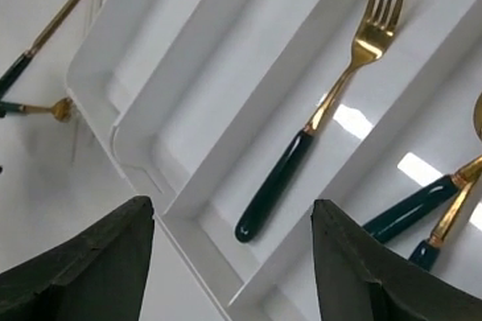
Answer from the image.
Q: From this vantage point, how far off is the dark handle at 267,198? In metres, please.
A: roughly 0.330 meters
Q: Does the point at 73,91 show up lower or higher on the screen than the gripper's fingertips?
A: higher
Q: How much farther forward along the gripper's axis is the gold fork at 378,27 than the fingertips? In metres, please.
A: roughly 0.172 meters
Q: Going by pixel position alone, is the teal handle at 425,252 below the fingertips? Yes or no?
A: yes
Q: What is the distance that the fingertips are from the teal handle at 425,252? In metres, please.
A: roughly 0.149 meters
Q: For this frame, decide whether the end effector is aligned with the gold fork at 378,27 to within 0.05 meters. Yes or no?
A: no
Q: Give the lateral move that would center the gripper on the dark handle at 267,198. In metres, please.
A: right by 0.016 meters
